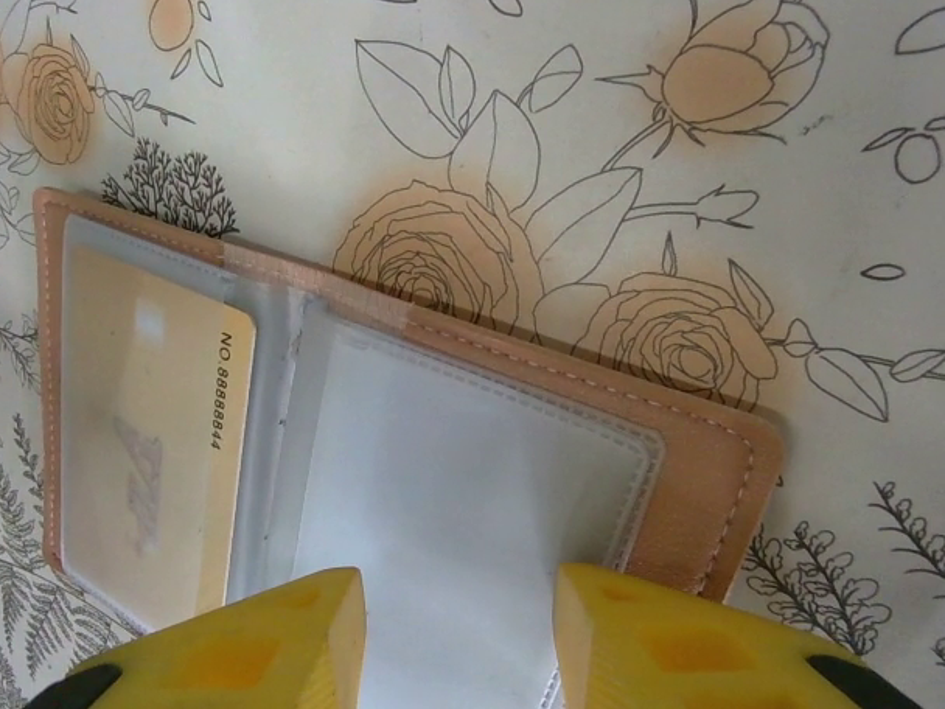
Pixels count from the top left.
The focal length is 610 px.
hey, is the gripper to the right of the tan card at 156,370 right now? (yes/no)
Yes
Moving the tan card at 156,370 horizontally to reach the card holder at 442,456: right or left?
Right
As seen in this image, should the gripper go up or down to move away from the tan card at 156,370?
Down
